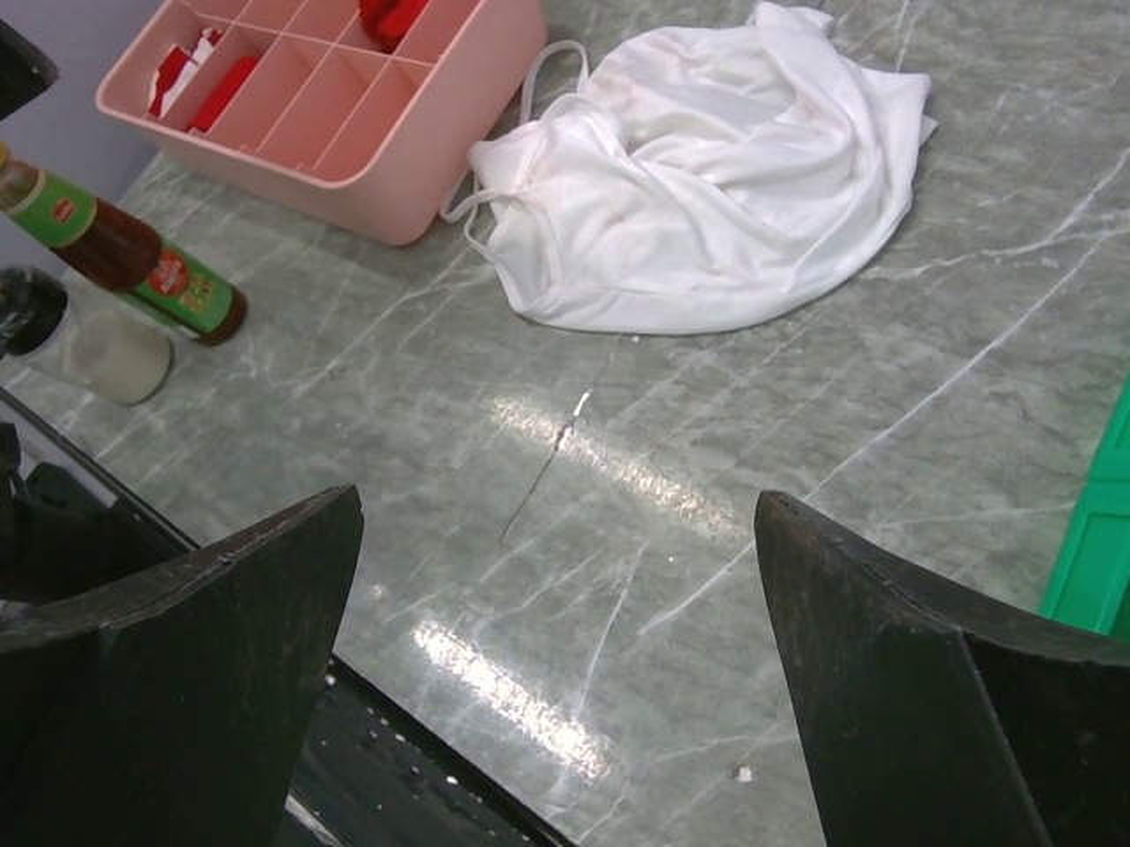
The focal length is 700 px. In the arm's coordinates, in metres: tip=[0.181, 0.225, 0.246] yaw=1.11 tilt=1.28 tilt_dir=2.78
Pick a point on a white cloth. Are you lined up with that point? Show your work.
White cloth: at (705, 179)
Where the gripper would land if it went straight down: (710, 621)
Gap right in the image ≈ 0.016 m
Gap up in the image ≈ 0.260 m
Image right, in the arm's axes = (cos(yaw), sin(yaw)) = (cos(1.11), sin(1.11)) = (0.445, 0.896)
Image up, in the arm's axes = (-sin(yaw), cos(yaw)) = (-0.896, 0.445)
Move = gap right * image right + gap up * image up = 0.016 * (0.445, 0.896) + 0.260 * (-0.896, 0.445) = (-0.226, 0.130) m
New position = tip + move = (0.181, 0.225) + (-0.226, 0.130) = (-0.045, 0.355) m
Distance to move = sqrt((-0.226)^2 + 0.130^2) = 0.261 m
Lined up (within 0.02 m)? 0.261 >= 0.02, so no
